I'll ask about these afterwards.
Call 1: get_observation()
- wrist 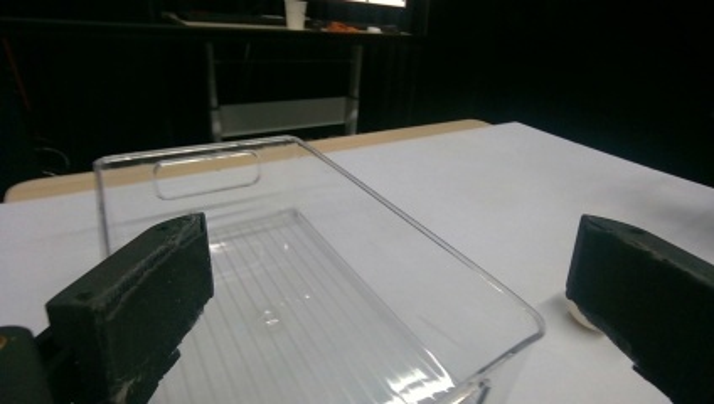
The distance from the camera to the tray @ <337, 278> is 0.291 m.
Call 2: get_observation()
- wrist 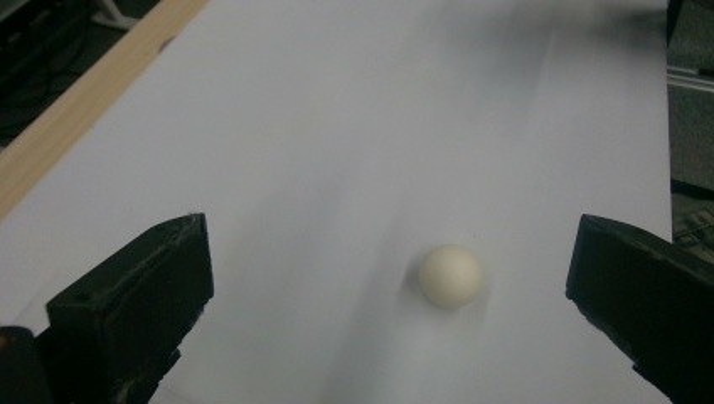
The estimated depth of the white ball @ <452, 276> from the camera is 0.223 m.
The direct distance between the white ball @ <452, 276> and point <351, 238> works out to 0.087 m.
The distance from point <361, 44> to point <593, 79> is 0.233 m.
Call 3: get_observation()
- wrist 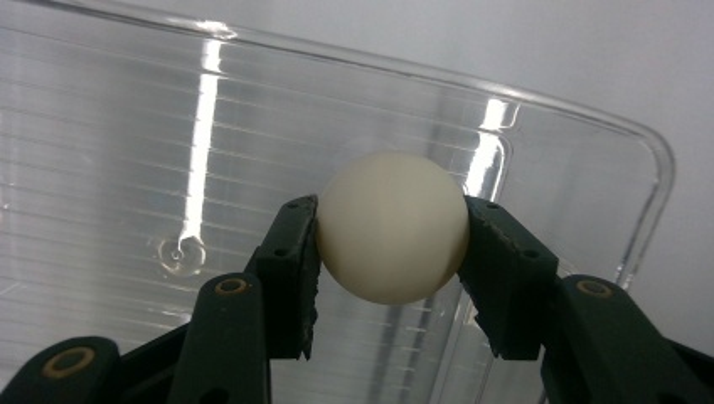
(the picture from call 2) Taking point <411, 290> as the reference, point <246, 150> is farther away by 0.077 m.
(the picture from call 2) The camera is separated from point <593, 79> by 0.344 m.
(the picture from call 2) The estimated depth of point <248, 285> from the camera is 0.269 m.
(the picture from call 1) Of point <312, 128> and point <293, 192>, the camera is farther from point <312, 128>.
